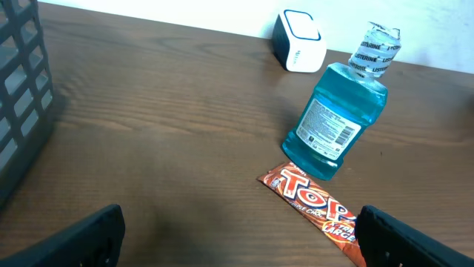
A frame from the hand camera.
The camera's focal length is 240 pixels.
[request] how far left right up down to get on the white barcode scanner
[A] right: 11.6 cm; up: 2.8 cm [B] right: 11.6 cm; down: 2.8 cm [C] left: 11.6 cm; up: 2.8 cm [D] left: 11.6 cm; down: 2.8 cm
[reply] A
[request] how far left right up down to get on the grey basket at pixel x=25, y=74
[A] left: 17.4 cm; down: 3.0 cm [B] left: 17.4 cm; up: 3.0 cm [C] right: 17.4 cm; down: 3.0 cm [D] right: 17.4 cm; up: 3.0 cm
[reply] B
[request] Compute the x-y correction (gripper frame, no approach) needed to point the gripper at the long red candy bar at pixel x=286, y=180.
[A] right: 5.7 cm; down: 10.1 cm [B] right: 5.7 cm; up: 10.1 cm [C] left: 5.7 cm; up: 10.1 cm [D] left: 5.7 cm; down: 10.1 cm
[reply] A
